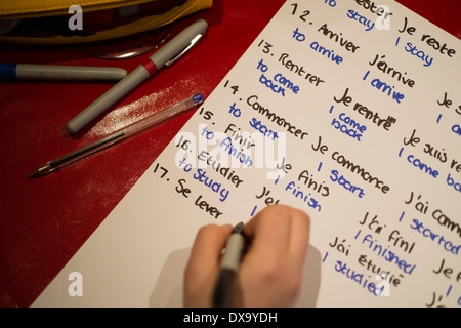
How long is the pen with metal tip near (118, 136), as best you can tell in inches? Number only.
=> 5
Could you estimate how far the pen clip is from the camera in inches? Number only.
=> 12
0.97 in: is the pen cap near (178, 43) wider than that? True or false?
=> False.
Calculate the distance from the pen with metal tip near (118, 136) to the pen clip near (184, 50). (Unit: inches) Number only.
=> 3
